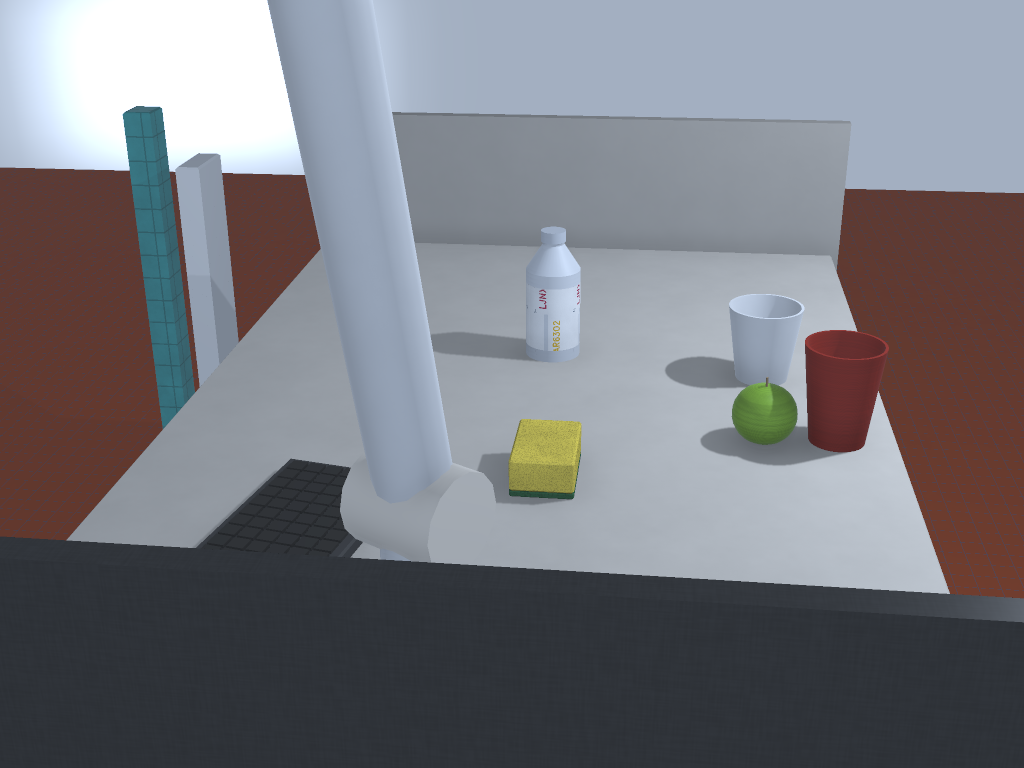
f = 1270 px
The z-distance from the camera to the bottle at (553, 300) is 1.5 metres.
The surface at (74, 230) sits 5.2 metres from the camera.
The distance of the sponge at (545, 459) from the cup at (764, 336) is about 0.4 metres.
